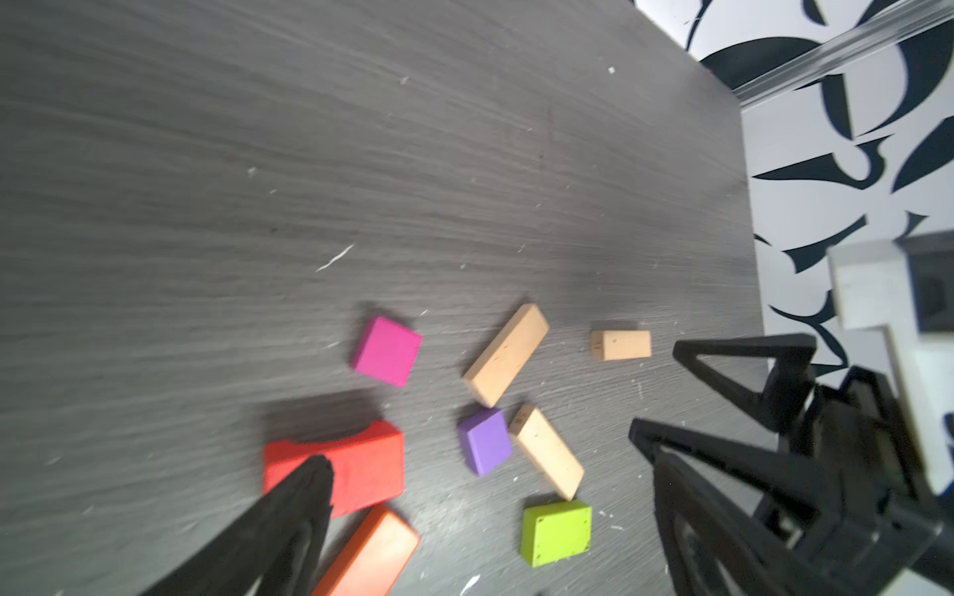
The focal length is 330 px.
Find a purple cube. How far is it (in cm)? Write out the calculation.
Location: (485, 441)
Edges: (462, 448), (508, 436)
Apparent size = √((508 - 462)² + (448 - 436)²) = 48 px
Physical size ≈ 3.3 cm
Depth = focal length · physical size / apparent size = 330 · 3.3 / 48 = 22.7 cm
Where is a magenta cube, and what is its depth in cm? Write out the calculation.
Location: (385, 354)
Edges: (361, 341), (414, 362)
Apparent size = √((414 - 361)² + (362 - 341)²) = 57 px
Physical size ≈ 3.2 cm
Depth = focal length · physical size / apparent size = 330 · 3.2 / 57 = 18.5 cm
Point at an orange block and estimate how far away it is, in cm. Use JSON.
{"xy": [365, 569], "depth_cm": 17.0}
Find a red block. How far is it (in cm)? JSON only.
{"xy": [365, 458], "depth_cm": 16.2}
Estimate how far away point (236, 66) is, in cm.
17.3
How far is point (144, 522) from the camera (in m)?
0.139
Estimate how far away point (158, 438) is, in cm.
14.3
